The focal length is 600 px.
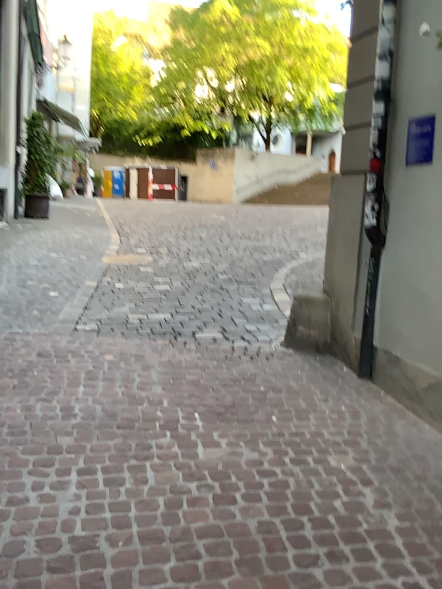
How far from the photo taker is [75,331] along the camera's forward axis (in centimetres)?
482

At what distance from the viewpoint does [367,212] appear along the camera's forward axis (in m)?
4.06

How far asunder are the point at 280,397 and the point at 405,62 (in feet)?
7.30

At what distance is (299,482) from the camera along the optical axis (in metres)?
2.75

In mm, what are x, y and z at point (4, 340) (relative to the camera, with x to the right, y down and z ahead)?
(-1641, 347, 4579)

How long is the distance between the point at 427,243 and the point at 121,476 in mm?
2116

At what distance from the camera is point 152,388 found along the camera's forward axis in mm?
3776

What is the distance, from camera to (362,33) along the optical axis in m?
4.21

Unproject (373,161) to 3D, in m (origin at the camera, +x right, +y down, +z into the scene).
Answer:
(1.03, -0.90, 4.04)

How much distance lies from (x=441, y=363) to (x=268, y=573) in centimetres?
172

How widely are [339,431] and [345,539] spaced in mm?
988

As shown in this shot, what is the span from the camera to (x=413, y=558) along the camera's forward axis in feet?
7.42

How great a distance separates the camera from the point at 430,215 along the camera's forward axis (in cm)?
345

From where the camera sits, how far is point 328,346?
4.59 metres

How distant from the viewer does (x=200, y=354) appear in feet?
14.7

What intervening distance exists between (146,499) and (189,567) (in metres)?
0.46

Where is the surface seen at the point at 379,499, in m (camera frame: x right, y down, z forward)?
(0.68, 0.89, 2.65)

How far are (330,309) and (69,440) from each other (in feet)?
7.48
